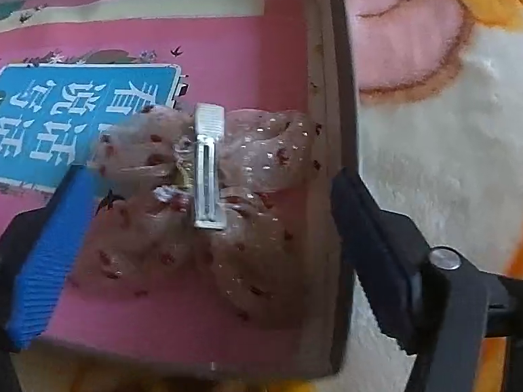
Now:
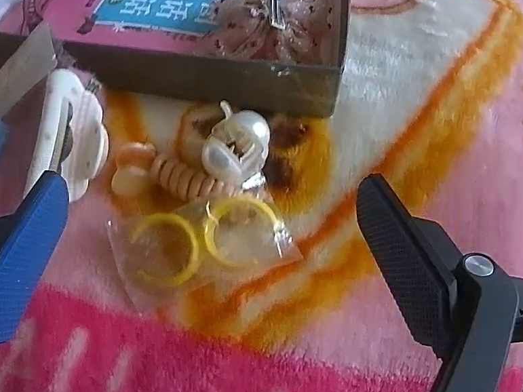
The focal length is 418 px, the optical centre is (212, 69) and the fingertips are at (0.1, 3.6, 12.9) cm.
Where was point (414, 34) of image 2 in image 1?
[468, 143]
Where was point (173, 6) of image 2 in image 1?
[56, 134]
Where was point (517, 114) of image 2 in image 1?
out of view
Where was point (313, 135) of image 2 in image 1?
out of view
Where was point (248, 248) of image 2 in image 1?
out of view
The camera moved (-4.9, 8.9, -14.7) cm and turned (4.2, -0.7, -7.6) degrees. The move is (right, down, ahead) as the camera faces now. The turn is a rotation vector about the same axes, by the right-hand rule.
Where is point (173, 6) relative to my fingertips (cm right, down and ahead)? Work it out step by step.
In image 1: (56, 134)
Lens distortion: small
Without the rotation = (56, 134) rotated by (-4.2, 0.7, 7.6) degrees = (51, 144)
Parallax in y = 144 - 6 = 138 px
Pixels from centre = 144 - 69 = 75 px
Depth = (focal length * move down - pixels from centre * move ahead) / parallax = (418 * 8.9 - 75 * (-14.7)) / 138 = (3720.2 - (-1102.5)) / 138 = 4822.7 / 138 = 34.9 cm
Right of the camera = (x - centre x) * depth / focal length = (173 - 212) * 34.9 / 418 = -3.3 cm
Down from the camera = (y - centre y) * depth / focal length = (6 - 69) * 34.9 / 418 = -5.3 cm
Offset = (right, down, depth) - fingertips = (-3.3, -5.3, 34.9) - (0.1, 3.6, 12.9) = (-3.4, -8.9, 22.0) cm
Is that point where the fingertips would close? no
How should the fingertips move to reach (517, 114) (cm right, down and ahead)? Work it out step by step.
In image 1: out of view, so can't triangulate
Depth: about 22.7 cm
Right of the camera: about 20.8 cm
Down from the camera: about 3.1 cm
Offset = (right, down, depth) - fingertips = (20.8, 3.1, 22.7) - (0.1, 3.6, 12.9) = (20.7, -0.5, 9.8) cm
Is that point where the fingertips would close? no
